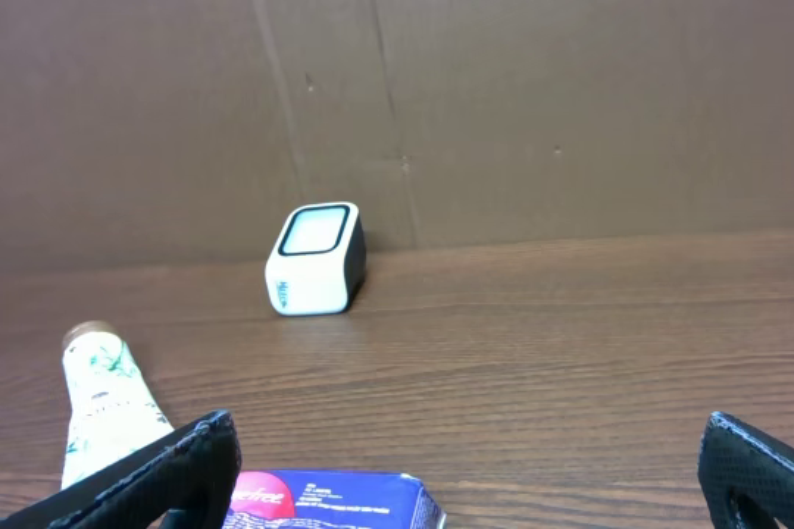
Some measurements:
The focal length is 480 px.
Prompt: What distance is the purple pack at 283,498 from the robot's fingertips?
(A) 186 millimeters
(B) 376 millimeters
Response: A

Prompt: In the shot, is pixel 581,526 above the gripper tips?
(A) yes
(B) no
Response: B

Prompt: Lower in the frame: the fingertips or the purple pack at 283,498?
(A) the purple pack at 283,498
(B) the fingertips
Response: A

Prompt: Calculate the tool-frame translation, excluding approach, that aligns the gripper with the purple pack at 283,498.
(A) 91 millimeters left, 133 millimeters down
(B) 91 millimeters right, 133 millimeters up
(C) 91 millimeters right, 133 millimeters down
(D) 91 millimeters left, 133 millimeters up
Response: A

